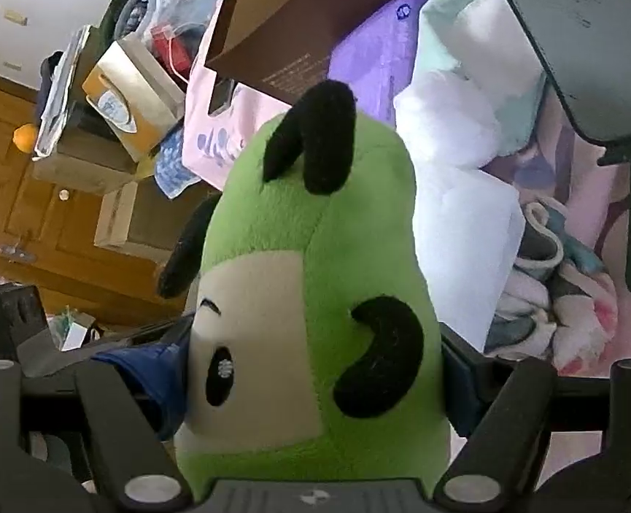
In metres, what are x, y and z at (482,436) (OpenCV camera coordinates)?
(0.023, 0.025, 0.070)

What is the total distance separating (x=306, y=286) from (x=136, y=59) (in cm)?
91.2

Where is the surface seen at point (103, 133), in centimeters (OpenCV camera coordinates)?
(-48.1, -27.0, 114.7)

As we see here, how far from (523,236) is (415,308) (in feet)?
0.42

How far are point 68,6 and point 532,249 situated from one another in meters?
1.63

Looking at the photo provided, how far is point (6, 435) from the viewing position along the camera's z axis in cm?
6.4

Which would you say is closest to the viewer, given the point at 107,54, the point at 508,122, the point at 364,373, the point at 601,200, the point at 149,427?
the point at 149,427

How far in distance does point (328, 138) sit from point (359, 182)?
12 mm

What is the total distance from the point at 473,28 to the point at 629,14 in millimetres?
134

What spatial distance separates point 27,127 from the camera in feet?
4.41

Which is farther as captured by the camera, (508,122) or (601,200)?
(508,122)

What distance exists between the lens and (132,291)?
8.609 feet

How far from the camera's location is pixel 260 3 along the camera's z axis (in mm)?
492

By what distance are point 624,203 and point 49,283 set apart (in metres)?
2.66

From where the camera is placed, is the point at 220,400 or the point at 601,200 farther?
the point at 601,200

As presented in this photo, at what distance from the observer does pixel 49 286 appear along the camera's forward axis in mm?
2454

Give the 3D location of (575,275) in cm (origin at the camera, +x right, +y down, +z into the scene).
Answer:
(11.0, 1.0, 21.3)

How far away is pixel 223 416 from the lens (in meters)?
0.10

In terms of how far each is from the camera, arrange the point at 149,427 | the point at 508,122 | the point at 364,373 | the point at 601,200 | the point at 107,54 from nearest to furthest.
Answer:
the point at 149,427 < the point at 364,373 < the point at 601,200 < the point at 508,122 < the point at 107,54

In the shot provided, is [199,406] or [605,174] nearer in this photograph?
[199,406]

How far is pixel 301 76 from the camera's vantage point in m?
0.44

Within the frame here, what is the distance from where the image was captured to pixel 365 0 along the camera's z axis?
323 millimetres

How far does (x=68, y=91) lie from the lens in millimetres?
1189
